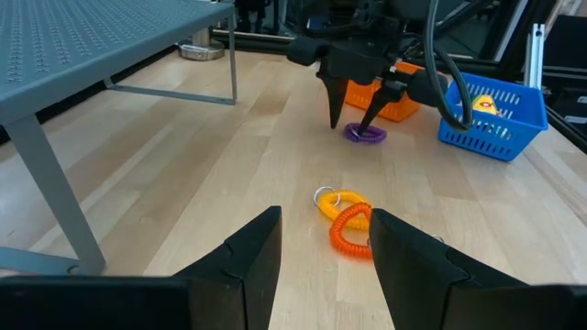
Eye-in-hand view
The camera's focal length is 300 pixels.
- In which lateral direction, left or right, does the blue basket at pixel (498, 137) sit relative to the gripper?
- right
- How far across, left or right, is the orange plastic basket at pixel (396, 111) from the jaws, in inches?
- 5.3 inches right
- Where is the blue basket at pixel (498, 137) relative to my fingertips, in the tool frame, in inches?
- 9.0 inches right; 1.2 inches down; 9.6 inches forward
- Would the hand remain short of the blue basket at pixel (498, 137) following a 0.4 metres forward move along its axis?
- nope
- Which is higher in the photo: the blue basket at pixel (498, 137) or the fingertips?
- the blue basket at pixel (498, 137)
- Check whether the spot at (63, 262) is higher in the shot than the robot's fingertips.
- nope
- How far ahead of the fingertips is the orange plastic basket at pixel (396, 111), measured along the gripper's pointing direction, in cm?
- 33.7 centimetres
